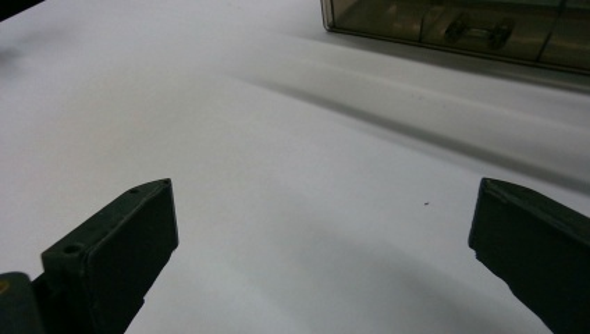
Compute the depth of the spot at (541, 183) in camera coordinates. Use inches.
5.5 in
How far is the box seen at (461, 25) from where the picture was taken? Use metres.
0.192 m
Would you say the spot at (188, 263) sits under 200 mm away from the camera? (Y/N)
Y
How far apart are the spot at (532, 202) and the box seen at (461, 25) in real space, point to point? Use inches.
6.4 in
